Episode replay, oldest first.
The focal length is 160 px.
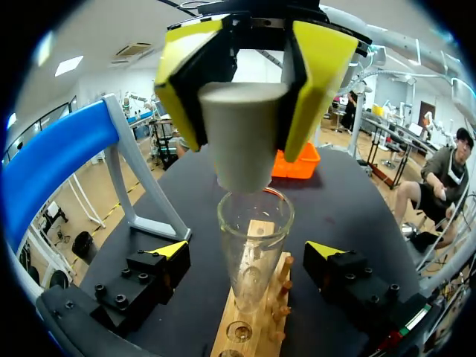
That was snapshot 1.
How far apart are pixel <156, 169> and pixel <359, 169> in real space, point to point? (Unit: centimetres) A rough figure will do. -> 247 cm
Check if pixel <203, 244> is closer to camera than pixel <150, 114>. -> yes
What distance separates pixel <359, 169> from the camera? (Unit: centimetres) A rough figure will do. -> 46 cm
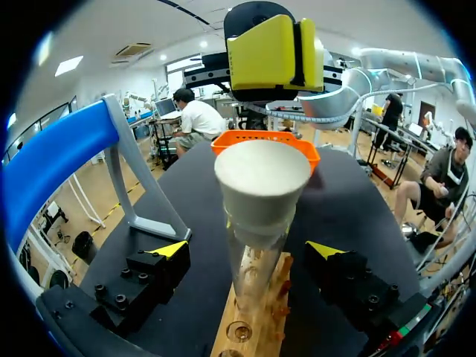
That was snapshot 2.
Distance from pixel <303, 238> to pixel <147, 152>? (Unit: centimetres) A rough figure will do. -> 341 cm
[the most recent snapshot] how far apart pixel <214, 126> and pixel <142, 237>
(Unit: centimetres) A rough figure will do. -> 156 cm
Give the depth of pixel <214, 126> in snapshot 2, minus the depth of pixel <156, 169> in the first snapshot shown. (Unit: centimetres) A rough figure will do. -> -54 cm
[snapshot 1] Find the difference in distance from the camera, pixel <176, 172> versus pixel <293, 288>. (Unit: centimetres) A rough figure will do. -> 28 cm
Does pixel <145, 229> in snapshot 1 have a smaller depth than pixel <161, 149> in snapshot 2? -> yes
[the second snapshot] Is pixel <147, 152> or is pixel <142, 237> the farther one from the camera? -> pixel <147, 152>
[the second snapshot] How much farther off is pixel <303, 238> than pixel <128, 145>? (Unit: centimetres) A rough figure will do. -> 10 cm
